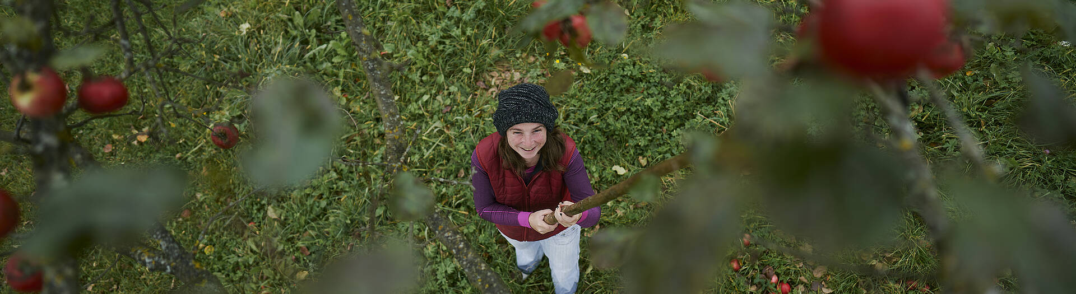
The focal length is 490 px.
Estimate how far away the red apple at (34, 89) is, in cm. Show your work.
Endpoints: (8, 92), (67, 92)
True span ≈ 5.2 cm
Span in the image = 67 − 8 = 59 px
Distance = focal length × true span / span in the image = 490 × 5.2 / 59 = 43.2 cm
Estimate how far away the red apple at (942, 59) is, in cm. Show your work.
Endpoints: (930, 71), (963, 47)
True span ≈ 2.3 cm
Span in the image = √((963 − 930)² + (71 − 47)²) = 41 px
Distance = focal length × true span / span in the image = 490 × 2.3 / 41 = 27.5 cm
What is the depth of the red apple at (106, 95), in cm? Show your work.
Endpoints: (77, 95), (129, 95)
True span ≈ 6.9 cm
Span in the image = 129 − 77 = 52 px
Distance = focal length × true span / span in the image = 490 × 6.9 / 52 = 65.0 cm
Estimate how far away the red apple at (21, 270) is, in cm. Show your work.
Endpoints: (4, 273), (43, 273)
True span ≈ 5.1 cm
Span in the image = 43 − 4 = 39 px
Distance = focal length × true span / span in the image = 490 × 5.1 / 39 = 64.1 cm
